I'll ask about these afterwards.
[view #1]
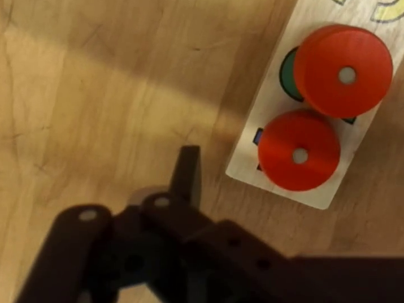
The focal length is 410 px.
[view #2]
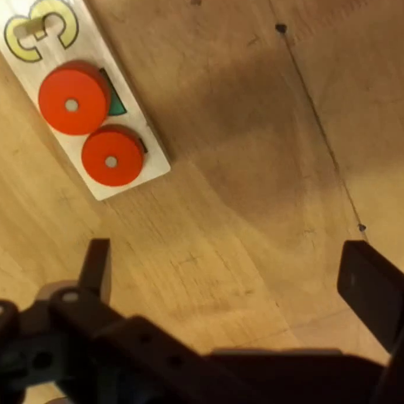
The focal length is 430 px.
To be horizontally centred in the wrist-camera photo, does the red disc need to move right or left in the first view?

left

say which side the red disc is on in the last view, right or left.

left

